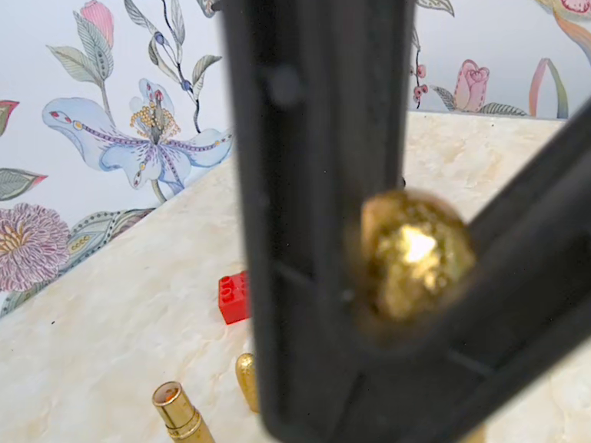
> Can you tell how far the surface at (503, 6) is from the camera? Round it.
61 cm
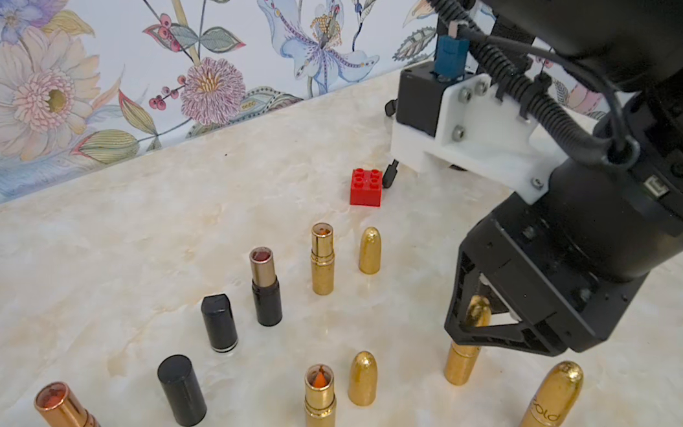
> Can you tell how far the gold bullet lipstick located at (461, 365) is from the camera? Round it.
29 cm
